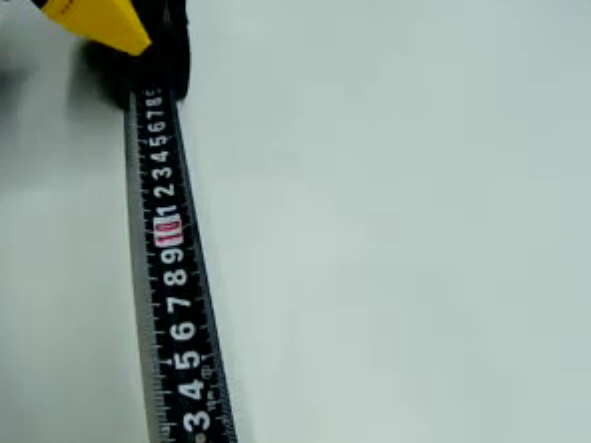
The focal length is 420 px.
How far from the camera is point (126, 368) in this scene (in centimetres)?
13.3

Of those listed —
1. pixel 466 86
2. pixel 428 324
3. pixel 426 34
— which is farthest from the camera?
pixel 426 34

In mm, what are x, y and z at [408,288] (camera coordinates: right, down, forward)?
(47, 26, 169)

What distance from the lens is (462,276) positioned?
0.18m

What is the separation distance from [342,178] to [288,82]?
0.246 feet

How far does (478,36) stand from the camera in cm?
32.7

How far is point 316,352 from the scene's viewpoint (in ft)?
0.48

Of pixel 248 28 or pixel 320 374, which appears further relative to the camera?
pixel 248 28

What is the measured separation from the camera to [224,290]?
15.6cm

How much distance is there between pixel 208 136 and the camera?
20.2 cm

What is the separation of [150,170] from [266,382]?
0.311 feet

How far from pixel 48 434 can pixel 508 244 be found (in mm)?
217

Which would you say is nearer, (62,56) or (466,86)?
(62,56)

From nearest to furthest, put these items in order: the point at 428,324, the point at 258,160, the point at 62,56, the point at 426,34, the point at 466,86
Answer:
the point at 428,324, the point at 258,160, the point at 62,56, the point at 466,86, the point at 426,34

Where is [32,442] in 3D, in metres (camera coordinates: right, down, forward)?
(-0.089, 0.075, 0.110)

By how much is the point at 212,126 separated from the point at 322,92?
2.69 inches

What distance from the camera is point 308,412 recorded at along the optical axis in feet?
0.44

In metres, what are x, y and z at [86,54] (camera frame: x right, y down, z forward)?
(-0.129, -0.115, 0.238)

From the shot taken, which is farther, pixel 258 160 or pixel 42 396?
pixel 258 160

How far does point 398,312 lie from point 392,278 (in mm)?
15

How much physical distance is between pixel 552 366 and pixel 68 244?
22.0cm

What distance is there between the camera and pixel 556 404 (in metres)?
0.15

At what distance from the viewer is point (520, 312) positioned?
0.564 ft
